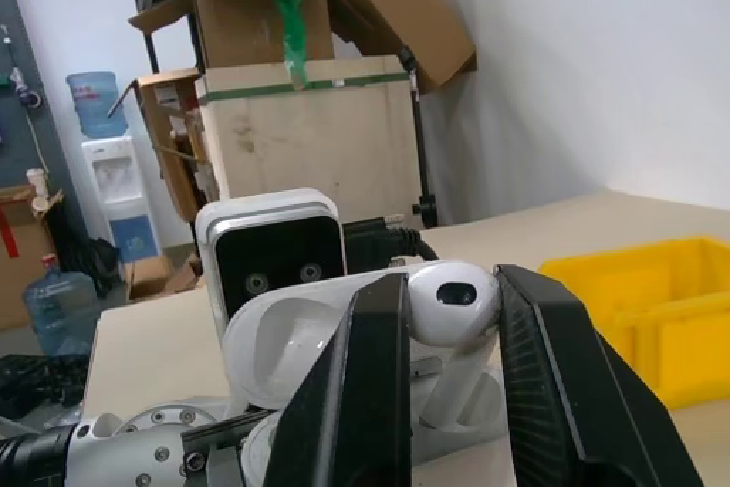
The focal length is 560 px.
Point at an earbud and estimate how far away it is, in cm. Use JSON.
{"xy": [453, 296], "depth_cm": 9.7}
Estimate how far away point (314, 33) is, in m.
1.01
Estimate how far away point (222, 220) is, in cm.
18.6
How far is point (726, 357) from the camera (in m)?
0.37
